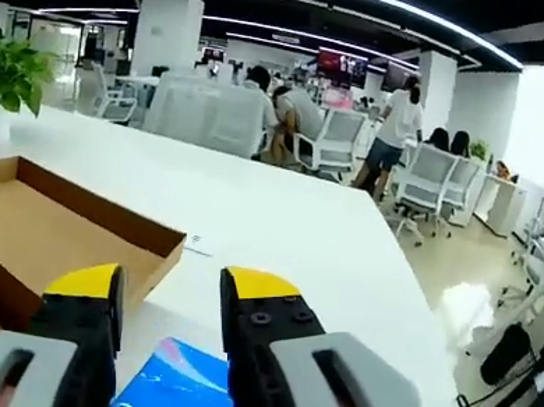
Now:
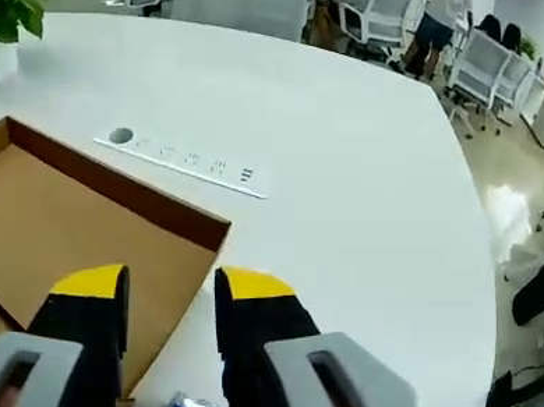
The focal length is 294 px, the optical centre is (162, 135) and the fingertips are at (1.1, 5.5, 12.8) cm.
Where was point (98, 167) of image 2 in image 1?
[92, 197]
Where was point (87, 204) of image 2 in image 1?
[78, 226]
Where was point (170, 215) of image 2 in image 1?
[142, 232]
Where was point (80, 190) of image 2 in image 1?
[72, 216]
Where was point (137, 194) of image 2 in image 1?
[118, 217]
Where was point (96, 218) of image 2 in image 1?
[84, 236]
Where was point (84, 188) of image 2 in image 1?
[76, 216]
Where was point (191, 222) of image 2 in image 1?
[157, 237]
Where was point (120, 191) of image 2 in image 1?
[105, 216]
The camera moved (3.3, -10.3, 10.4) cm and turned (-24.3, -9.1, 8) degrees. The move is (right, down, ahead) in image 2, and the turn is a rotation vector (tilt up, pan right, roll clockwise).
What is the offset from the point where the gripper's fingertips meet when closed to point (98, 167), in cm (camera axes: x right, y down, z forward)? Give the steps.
Match in image 1: (92, 197)
Lens distortion: small
Without the rotation = (92, 197) rotated by (24.3, 9.1, -8) degrees = (141, 76)
Disparity in y = 76 − 167 = -91 px
Pixels from centre = 76 − 135 = -59 px
Depth = (focal length × move down − pixels from centre × move ahead) / disparity = (294 × (-10.3) − (-59) × 10.4) / (-91) = (-3028.2 − (-613.6)) / (-91) = -2414.6 / (-91) = 26.5 cm
Right of the camera ≈ -5.9 cm
Down from the camera ≈ 3.0 cm
Offset = (right, down, depth) − fingertips = (-5.9, 3.0, 26.5) − (1.1, 5.5, 12.8) = (-7.0, -2.5, 13.7) cm
If I closed now, would that point be between the fingertips? no
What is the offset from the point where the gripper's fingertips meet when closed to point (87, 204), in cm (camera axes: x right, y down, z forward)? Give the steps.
Match in image 1: (78, 226)
Lens distortion: small
Without the rotation = (78, 226) rotated by (24.3, 9.1, -8) degrees = (134, 105)
Disparity in y = 105 − 204 = -99 px
Pixels from centre = 105 − 135 = -30 px
Depth = (focal length × move down − pixels from centre × move ahead) / disparity = (294 × (-10.3) − (-30) × 10.4) / (-99) = (-3028.2 − (-312)) / (-99) = -2716.2 / (-99) = 27.4 cm
Right of the camera ≈ -7.3 cm
Down from the camera ≈ 6.7 cm
Offset = (right, down, depth) − fingertips = (-7.3, 6.7, 27.4) − (1.1, 5.5, 12.8) = (-8.4, 1.2, 14.6) cm
If I closed now, would that point be between the fingertips? no
